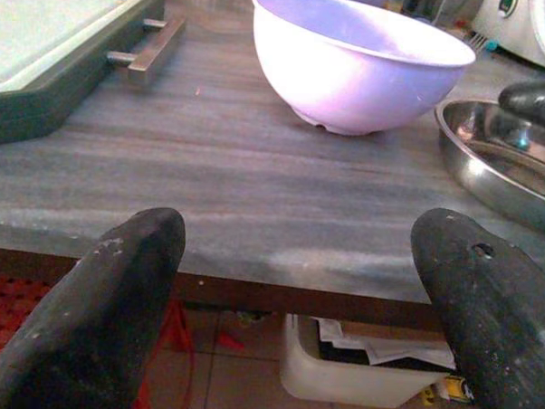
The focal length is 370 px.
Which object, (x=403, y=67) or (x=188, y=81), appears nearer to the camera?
(x=403, y=67)

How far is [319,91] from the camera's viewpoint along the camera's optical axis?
20.5 cm

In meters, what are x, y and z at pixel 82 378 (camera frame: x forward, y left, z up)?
(0.057, 0.030, -0.027)

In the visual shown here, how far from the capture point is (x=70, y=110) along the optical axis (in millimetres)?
197

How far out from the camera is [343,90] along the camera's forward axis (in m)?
0.199

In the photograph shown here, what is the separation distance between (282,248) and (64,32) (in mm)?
202

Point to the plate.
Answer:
[499,165]

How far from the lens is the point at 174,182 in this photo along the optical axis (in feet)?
0.566

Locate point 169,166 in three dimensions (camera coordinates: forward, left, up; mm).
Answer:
(180, 50, 18)

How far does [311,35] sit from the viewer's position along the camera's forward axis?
0.182 meters

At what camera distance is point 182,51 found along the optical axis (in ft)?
0.997

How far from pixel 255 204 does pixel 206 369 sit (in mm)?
753

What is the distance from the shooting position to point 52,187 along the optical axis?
0.513 feet

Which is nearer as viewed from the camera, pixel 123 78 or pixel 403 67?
pixel 403 67

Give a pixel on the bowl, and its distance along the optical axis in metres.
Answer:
(363, 64), 0.182 metres

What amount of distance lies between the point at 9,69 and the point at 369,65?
0.583ft

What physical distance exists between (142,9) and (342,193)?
0.243 meters

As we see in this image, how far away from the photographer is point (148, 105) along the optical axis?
0.732 ft

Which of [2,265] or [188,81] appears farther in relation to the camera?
[188,81]
